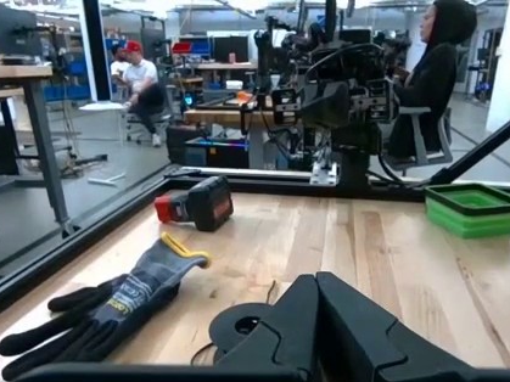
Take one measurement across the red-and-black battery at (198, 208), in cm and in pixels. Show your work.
True span ≈ 10.9 cm
Edge pixels: (164, 222), (230, 197)
Span in the image = √((230 - 164)² + (222 - 197)²) = 71 px
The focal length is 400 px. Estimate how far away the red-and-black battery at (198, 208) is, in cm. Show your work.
Depth = focal length × true span / span in the image = 400 × 10.9 / 71 = 61.4 cm
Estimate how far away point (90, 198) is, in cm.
302.6
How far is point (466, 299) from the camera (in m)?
0.426
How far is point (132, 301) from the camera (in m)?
0.386
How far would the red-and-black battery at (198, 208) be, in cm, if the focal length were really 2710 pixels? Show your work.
Depth = focal length × true span / span in the image = 2710 × 10.9 / 71 = 416.0 cm
